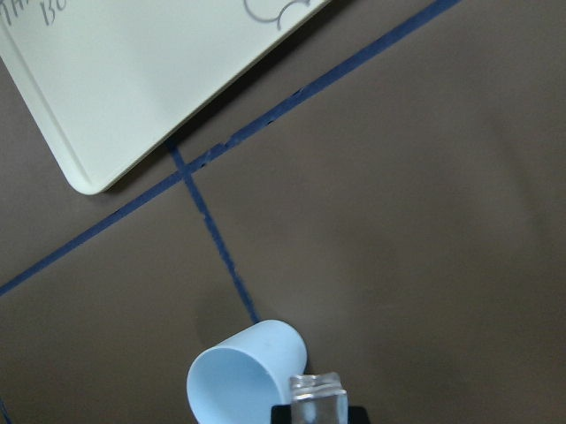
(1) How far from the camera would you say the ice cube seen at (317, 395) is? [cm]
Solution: 15.1 cm
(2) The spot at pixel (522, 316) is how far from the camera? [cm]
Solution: 29.0 cm
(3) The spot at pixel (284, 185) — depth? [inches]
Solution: 13.6 in
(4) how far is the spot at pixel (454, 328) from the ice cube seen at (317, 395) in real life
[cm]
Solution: 19.6 cm
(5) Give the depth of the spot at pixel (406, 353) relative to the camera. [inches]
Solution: 12.7 in
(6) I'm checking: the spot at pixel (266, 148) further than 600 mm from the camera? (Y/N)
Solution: N
